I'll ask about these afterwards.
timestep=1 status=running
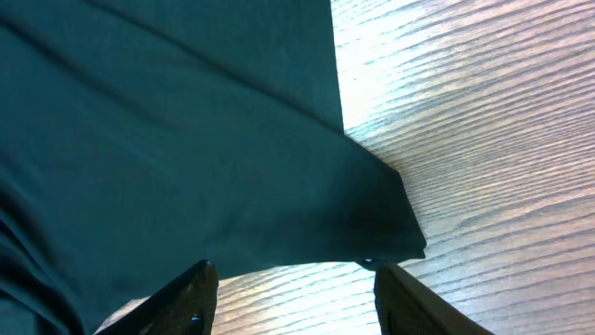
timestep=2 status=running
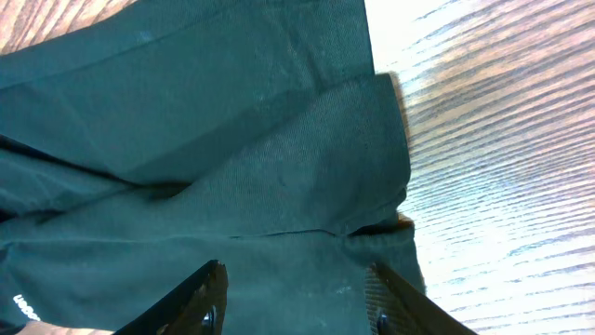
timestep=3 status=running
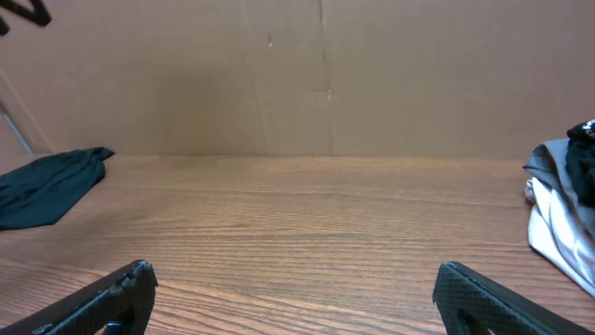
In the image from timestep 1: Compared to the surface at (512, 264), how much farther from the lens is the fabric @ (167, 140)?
Close to 4.2 centimeters.

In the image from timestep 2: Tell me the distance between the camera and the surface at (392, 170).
It's about 16.9 centimeters away.

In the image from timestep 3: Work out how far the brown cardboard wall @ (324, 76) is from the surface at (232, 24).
About 19.7 centimeters apart.

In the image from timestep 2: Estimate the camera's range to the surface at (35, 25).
It's 21.3 centimeters away.

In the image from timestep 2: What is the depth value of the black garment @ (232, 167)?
Looks like 19.7 centimeters.

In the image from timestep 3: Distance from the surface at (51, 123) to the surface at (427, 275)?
I'd say 97.2 centimeters.

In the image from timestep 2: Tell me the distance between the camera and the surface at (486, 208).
It's 16.4 centimeters away.

